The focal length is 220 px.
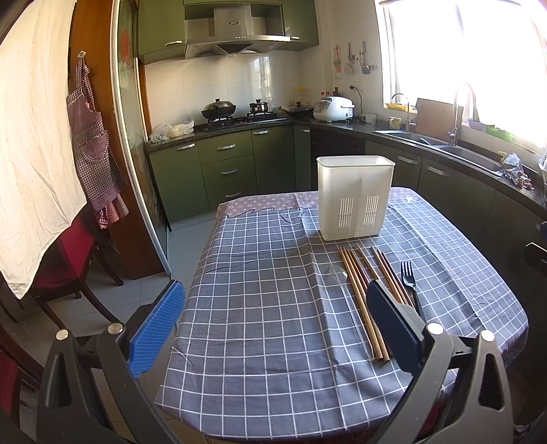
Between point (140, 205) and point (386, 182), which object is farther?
point (140, 205)

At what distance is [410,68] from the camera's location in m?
1.136

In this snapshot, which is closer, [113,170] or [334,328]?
[334,328]

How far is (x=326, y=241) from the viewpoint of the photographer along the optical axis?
432mm

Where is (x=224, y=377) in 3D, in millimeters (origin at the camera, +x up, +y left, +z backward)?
(-188, 60, -212)

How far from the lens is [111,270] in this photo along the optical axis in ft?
3.988

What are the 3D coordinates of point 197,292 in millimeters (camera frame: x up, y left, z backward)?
(-119, 128, -339)

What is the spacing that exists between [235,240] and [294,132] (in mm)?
1653

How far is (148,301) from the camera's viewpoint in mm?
1164

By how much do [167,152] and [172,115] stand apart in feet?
1.966

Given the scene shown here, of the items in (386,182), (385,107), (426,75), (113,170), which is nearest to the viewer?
(386,182)

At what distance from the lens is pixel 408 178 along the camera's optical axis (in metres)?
0.942

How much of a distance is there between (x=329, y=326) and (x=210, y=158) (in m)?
1.694

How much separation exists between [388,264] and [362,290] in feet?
0.281

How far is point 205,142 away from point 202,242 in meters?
0.805

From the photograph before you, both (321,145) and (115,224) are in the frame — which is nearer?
(115,224)

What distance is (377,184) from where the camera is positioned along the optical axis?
0.365 m

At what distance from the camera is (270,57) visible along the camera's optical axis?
1908 mm

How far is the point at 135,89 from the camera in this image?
1.239 m

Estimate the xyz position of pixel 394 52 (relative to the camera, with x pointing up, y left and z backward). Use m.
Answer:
(1.403, -0.996, -1.185)

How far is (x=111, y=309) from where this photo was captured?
3.520 ft

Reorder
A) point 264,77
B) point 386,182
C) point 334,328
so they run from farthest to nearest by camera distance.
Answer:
point 264,77 > point 386,182 > point 334,328

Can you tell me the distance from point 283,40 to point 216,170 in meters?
1.373
